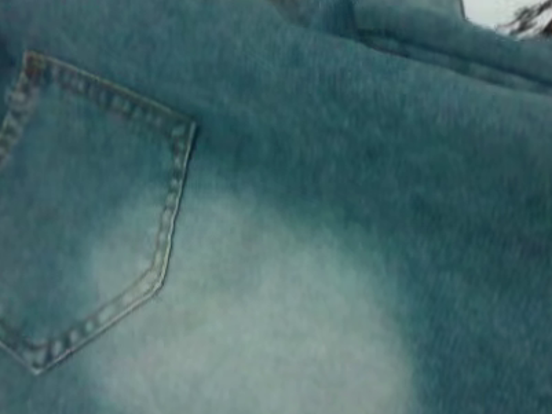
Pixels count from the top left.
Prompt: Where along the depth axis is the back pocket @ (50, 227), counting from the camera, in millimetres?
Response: roughly 358 mm

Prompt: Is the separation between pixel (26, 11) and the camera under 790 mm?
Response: yes

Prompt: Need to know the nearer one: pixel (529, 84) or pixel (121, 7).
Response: pixel (529, 84)

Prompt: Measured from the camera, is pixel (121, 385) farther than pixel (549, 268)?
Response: yes

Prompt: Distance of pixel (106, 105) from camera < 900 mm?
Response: yes

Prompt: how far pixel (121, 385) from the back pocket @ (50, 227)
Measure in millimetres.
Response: roughly 85 mm

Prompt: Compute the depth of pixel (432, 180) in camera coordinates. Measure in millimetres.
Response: roughly 266 mm

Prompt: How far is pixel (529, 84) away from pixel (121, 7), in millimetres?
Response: roughly 168 mm

